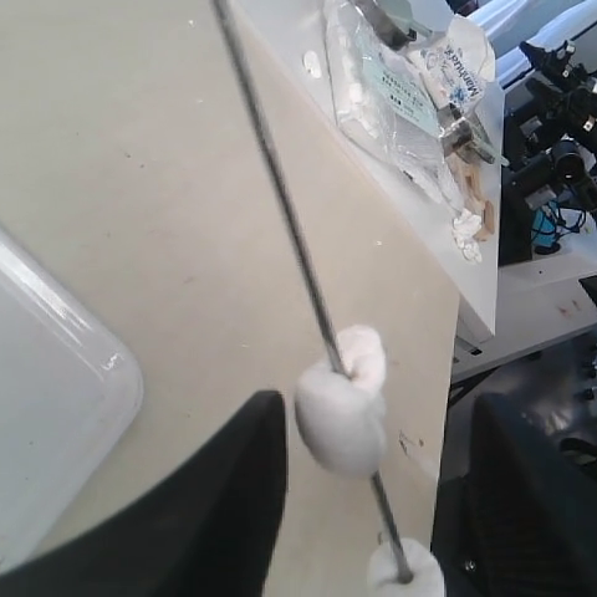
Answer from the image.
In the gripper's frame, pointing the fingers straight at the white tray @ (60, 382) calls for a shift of 0.162 m left and 0.092 m down.
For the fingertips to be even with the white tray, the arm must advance 0.174 m.
